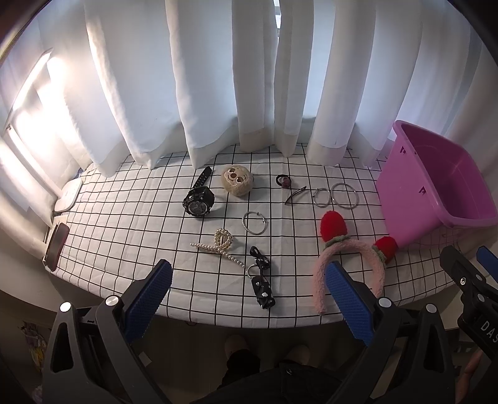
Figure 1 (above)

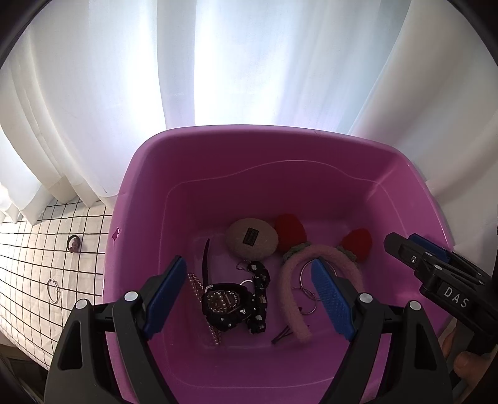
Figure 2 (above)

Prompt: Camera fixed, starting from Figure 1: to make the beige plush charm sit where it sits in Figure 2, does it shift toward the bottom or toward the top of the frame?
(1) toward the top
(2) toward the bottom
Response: (2)

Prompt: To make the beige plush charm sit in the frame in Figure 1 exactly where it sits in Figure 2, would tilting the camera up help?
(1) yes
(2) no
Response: (1)

